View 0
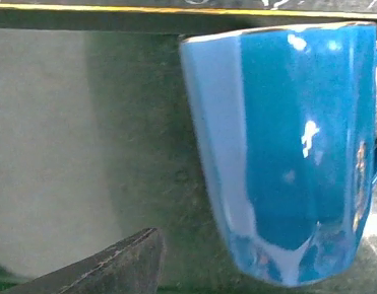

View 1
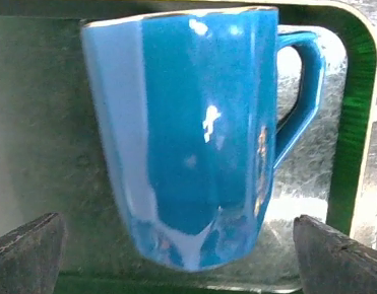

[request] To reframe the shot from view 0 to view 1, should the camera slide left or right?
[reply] right
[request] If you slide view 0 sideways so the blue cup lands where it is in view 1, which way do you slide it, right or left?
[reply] left
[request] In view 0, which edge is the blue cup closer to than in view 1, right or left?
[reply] right
